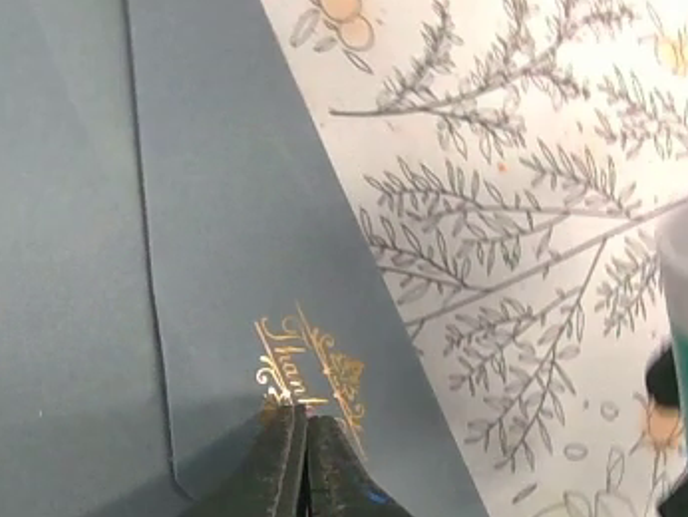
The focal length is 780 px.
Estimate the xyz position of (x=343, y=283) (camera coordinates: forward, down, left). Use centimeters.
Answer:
(16.2, 0.5, 0.0)

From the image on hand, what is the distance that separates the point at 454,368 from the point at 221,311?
5.6cm

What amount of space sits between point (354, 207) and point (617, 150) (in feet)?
0.275

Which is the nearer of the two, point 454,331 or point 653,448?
point 454,331

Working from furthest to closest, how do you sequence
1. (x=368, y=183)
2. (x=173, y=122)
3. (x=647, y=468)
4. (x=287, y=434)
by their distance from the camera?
(x=647, y=468) > (x=368, y=183) > (x=173, y=122) > (x=287, y=434)

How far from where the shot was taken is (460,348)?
0.574 feet

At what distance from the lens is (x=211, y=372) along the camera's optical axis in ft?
0.475

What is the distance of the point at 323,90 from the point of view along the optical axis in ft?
0.546

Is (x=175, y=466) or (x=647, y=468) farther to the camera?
(x=647, y=468)

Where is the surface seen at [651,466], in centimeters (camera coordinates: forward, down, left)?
(20.1, 5.4, -8.0)

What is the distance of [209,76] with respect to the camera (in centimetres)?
15.4

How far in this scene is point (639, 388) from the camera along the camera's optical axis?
7.99 inches

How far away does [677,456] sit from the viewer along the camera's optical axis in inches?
8.13

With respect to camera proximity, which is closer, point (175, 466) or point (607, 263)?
point (175, 466)

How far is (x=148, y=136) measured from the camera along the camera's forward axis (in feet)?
0.478

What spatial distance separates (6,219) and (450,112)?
0.328ft

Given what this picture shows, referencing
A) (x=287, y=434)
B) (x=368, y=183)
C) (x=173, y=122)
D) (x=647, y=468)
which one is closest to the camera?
(x=287, y=434)

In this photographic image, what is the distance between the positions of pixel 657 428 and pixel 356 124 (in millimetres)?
114

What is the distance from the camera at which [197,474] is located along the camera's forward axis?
140 mm

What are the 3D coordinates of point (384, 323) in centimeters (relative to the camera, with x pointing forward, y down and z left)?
(16.6, 1.4, -0.9)

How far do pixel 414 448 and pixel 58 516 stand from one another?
0.074 m

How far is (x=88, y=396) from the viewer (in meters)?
0.132

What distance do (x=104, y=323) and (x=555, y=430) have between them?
110 millimetres
